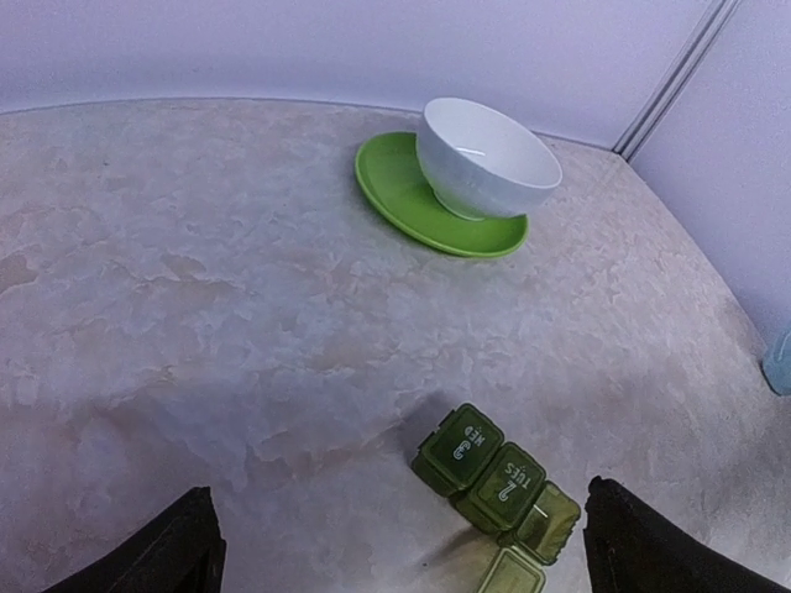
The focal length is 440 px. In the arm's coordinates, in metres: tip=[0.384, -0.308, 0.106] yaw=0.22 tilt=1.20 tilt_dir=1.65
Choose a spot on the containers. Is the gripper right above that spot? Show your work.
Containers: pixel (494, 484)
Where the gripper would land: (323, 557)
Offset right in the picture ≈ 0.073 m
Offset up in the picture ≈ 0.033 m
Picture right, in the arm's axes = (cos(yaw), sin(yaw)) = (cos(0.22), sin(0.22)) = (0.976, 0.218)
Picture up, in the arm's axes = (-sin(yaw), cos(yaw)) = (-0.218, 0.976)
Move = offset right * picture right + offset up * picture up = 0.073 * (0.976, 0.218) + 0.033 * (-0.218, 0.976) = (0.064, 0.048) m
New position = tip + move = (0.384, -0.308) + (0.064, 0.048) = (0.448, -0.260) m
Length of the move = sqrt(0.064^2 + 0.048^2) = 0.080 m
Lined up (within 0.02 m)? 0.080 >= 0.02, so no
